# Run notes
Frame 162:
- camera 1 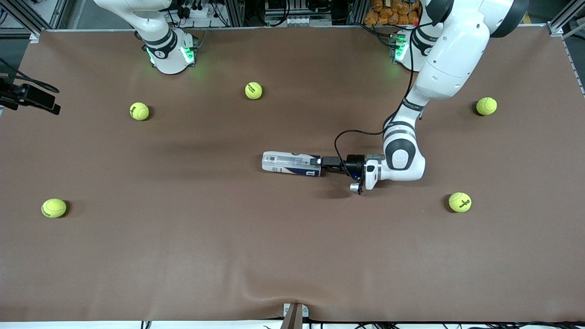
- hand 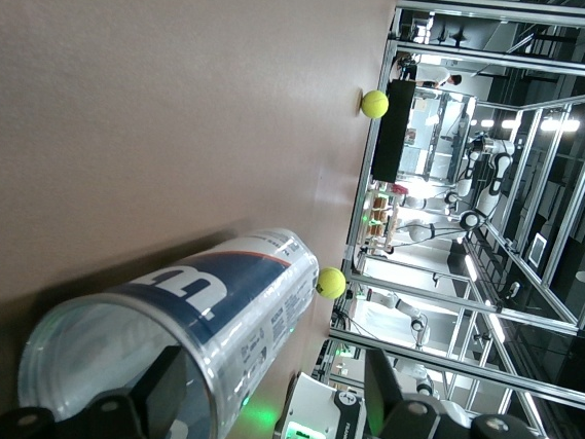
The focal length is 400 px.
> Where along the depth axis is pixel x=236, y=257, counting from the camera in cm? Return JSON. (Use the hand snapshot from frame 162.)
{"answer_cm": 20.8}
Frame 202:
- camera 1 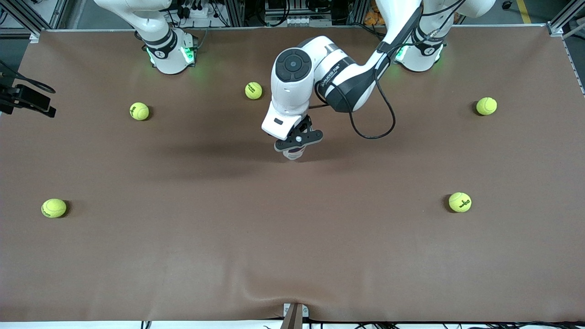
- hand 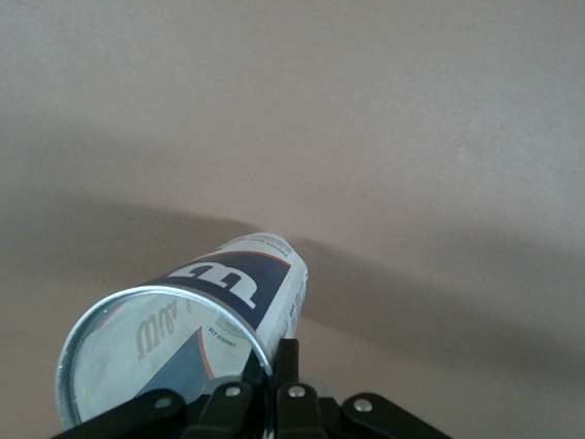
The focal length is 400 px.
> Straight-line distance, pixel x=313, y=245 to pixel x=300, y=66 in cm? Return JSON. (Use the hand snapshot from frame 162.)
{"answer_cm": 37.2}
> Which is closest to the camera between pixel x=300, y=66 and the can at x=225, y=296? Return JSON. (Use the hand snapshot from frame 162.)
{"answer": "can at x=225, y=296"}
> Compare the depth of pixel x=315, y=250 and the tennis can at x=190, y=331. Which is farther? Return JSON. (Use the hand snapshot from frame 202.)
{"answer": "pixel x=315, y=250"}
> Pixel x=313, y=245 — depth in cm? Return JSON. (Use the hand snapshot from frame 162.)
{"answer_cm": 71.7}
